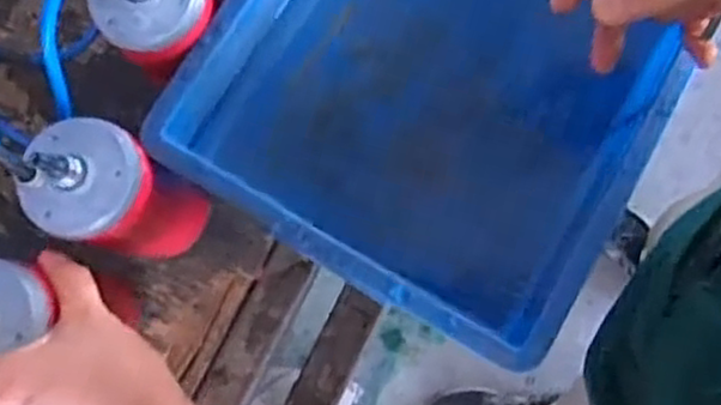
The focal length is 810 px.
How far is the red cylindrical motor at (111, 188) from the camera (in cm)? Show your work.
Edges: (22, 161), (210, 208)
True size: about 13.3 cm
Size in pixels = sqrt((210 - 22)^2 + (208 - 161)^2) = 194 px
Depth = focal length * true size / size in pixels = 810 * 13.3 / 194 = 55.5 cm
